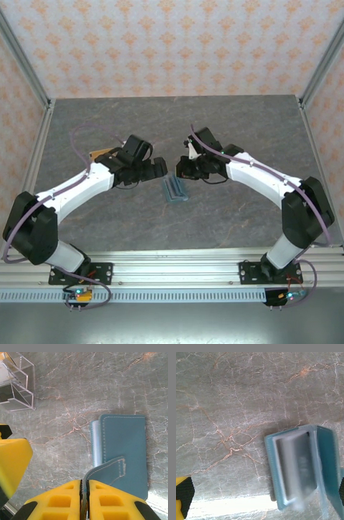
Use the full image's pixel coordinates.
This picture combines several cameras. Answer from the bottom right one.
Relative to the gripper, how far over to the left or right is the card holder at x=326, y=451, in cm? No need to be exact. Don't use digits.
right: nine centimetres
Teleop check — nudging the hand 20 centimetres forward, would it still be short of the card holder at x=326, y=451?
no
